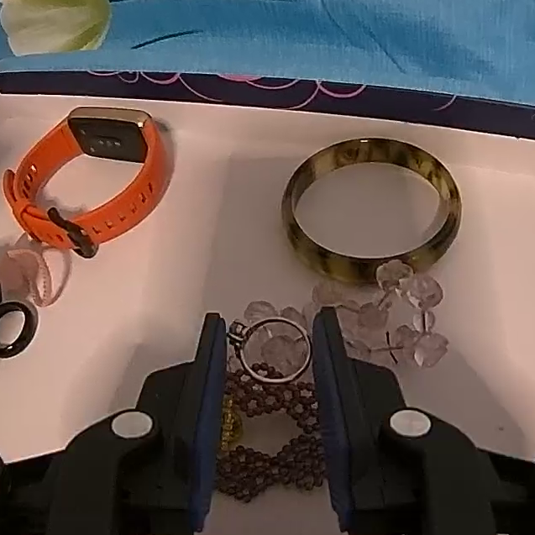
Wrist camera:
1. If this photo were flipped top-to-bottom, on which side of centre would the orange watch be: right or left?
left
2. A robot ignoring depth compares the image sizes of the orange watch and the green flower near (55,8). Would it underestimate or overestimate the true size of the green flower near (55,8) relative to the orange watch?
underestimate
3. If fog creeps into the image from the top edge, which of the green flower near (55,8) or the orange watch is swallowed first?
the green flower
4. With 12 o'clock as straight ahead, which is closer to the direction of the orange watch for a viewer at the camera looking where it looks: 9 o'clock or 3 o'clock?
9 o'clock
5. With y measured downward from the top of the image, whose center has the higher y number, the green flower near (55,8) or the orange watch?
the orange watch
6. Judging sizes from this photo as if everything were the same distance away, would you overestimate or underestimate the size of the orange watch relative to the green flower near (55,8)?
overestimate
